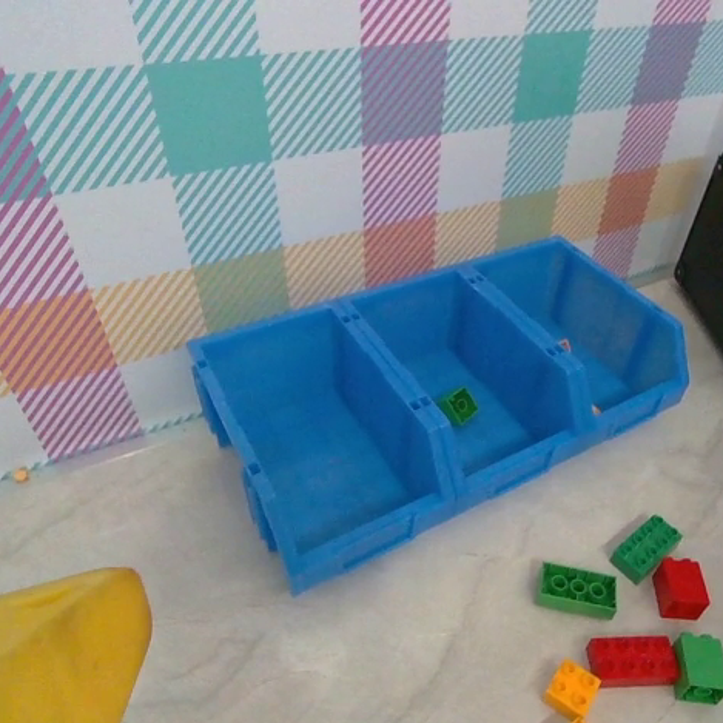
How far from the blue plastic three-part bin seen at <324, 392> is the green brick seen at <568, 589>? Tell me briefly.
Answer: I get 326 mm.
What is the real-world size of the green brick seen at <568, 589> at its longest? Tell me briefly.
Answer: Estimated 63 mm.
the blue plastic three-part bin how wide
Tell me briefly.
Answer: The blue plastic three-part bin: about 245 mm.
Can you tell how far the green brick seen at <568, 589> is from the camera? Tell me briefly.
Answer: Somewhere near 507 mm.
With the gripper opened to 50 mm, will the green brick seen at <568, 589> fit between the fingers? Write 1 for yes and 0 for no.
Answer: 1
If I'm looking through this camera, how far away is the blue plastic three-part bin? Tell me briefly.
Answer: Its depth is about 666 mm.
